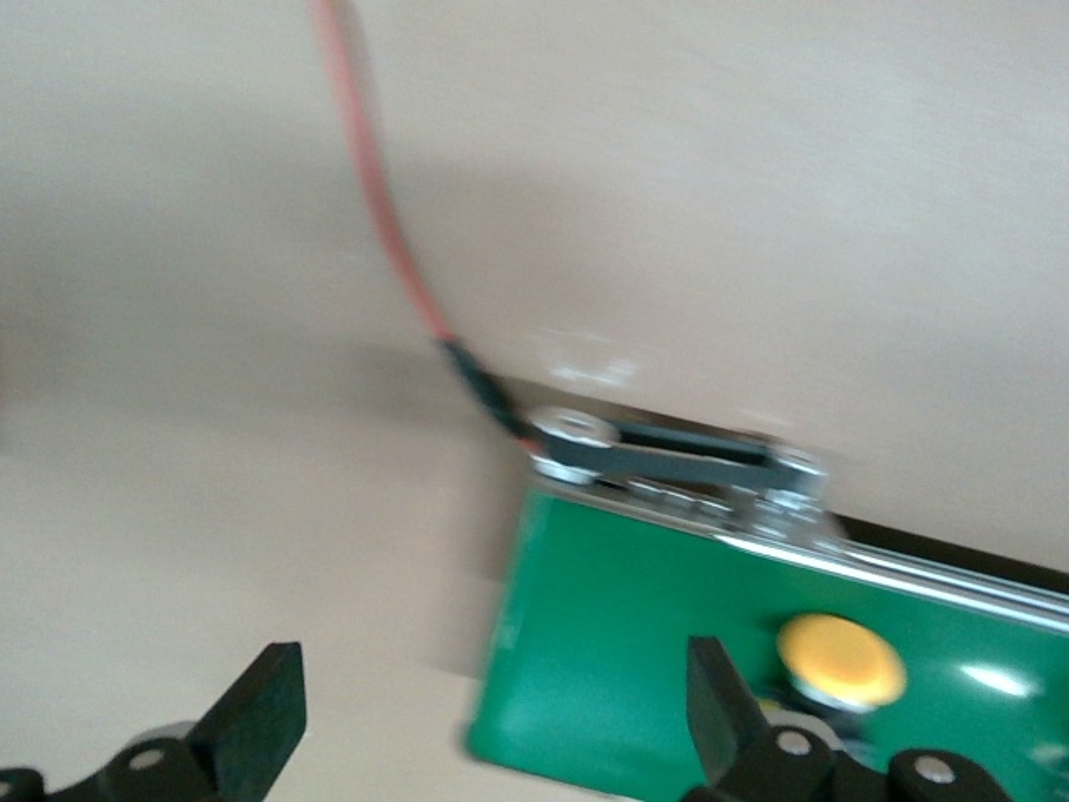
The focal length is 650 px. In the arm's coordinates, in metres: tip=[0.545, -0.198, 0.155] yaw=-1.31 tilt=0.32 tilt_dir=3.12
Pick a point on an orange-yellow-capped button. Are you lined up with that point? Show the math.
Orange-yellow-capped button: pixel (844, 667)
Going straight down, the gripper lands at: (535, 469)
Error right in the image ≈ 0.125 m
Error up in the image ≈ -0.075 m
Image right, in the arm's axes = (cos(yaw), sin(yaw)) = (cos(-1.31), sin(-1.31)) = (0.258, -0.966)
Image up, in the arm's axes = (-sin(yaw), cos(yaw)) = (0.966, 0.258)
Move = error right * image right + error up * image up = 0.125 * (0.258, -0.966) + (-0.075) * (0.966, 0.258) = (-0.040, -0.140) m
New position = tip + move = (0.545, -0.198) + (-0.040, -0.140) = (0.505, -0.338) m
Distance to move = sqrt((-0.040)^2 + (-0.140)^2) = 0.146 m
Lined up (within 0.02 m)? 0.146 >= 0.02, so no
